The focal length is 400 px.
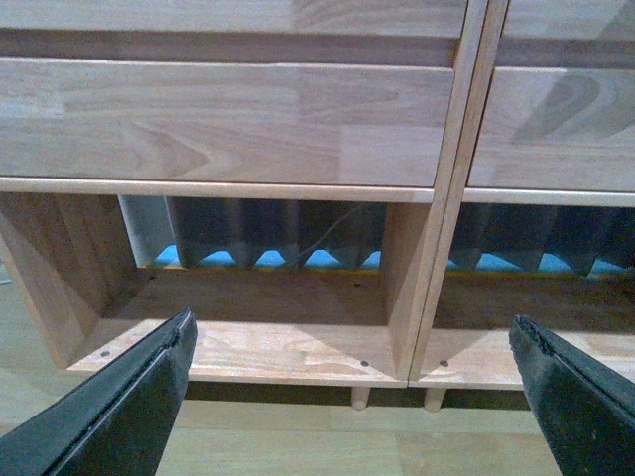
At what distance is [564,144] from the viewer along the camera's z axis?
16.72 inches

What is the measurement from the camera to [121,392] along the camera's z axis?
7.0 cm

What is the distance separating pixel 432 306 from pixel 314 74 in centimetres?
35.1

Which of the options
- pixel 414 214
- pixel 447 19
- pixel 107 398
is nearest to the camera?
pixel 107 398

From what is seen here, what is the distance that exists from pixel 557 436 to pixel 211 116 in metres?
0.41

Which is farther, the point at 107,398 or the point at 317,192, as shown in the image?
the point at 317,192

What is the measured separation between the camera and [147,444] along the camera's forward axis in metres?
0.08

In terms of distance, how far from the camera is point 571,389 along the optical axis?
0.263 ft

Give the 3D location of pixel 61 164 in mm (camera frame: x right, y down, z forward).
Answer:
(-298, -93, 456)

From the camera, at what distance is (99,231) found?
0.73 m

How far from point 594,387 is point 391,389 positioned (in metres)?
0.75

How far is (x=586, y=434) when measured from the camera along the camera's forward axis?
7.7 cm

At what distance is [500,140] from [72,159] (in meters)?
0.48

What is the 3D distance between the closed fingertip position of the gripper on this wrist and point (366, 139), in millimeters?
356

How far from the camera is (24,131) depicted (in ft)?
1.43

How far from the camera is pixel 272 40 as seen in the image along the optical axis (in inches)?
15.04

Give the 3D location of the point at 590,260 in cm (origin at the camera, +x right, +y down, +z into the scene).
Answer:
(58.8, 3.6, 84.3)

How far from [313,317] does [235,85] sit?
1.595 ft

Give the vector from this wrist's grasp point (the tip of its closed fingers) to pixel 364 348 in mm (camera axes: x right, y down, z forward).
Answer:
(76, 166, 607)

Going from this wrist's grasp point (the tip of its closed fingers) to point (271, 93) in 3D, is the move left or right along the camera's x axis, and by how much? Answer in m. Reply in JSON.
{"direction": "left", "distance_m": 0.056}

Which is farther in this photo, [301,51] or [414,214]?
[414,214]

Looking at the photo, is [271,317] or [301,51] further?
[271,317]

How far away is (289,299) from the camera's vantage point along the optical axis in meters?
0.82

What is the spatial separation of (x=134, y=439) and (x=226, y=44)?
392mm

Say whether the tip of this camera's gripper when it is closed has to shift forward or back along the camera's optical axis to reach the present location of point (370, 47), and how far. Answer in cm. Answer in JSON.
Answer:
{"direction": "forward", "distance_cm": 28.3}

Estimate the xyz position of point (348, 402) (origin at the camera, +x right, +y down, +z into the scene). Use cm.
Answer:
(6.0, 30.1, 75.0)

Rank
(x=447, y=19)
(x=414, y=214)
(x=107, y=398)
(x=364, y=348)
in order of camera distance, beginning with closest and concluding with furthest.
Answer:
(x=107, y=398) → (x=447, y=19) → (x=414, y=214) → (x=364, y=348)
